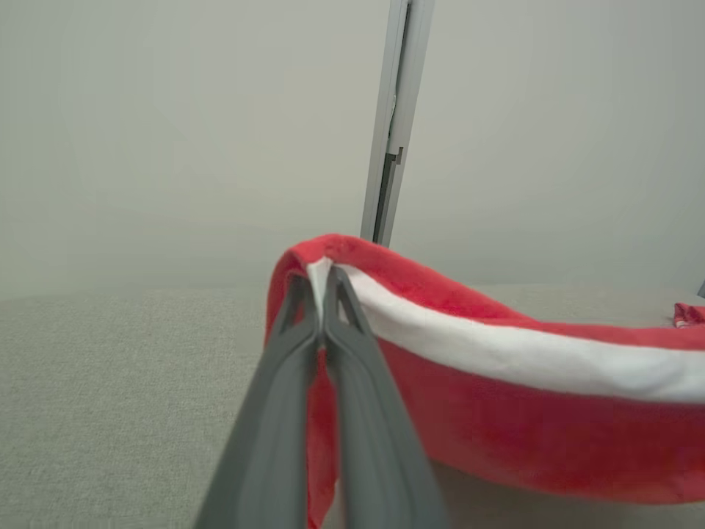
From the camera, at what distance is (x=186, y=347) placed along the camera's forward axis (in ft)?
1.127

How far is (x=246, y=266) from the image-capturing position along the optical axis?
0.729 meters

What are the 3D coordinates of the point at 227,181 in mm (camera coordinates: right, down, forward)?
(-231, -155, 643)

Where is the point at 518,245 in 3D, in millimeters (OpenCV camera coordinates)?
(394, -45, 867)

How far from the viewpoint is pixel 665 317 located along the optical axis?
1.605 ft

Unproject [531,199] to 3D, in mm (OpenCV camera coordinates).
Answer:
(400, -147, 816)

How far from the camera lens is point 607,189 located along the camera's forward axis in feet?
2.782

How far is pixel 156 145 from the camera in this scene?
1.922ft

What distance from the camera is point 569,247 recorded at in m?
0.902

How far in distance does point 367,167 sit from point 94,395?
22.39 inches

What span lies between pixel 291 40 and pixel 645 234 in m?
0.973

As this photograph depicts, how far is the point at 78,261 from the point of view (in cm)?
64.3

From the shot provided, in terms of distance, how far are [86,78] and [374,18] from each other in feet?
1.564

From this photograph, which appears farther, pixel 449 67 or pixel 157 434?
pixel 449 67

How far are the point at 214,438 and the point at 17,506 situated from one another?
0.125 m

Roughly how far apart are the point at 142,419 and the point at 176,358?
0.227 feet

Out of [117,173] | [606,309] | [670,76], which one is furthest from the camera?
[670,76]

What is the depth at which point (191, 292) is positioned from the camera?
0.437 metres

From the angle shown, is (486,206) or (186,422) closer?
(186,422)

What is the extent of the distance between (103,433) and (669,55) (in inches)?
43.59

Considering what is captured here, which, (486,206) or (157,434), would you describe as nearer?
(157,434)

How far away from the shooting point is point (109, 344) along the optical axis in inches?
13.31

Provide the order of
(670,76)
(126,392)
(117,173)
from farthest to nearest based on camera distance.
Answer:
(670,76)
(117,173)
(126,392)
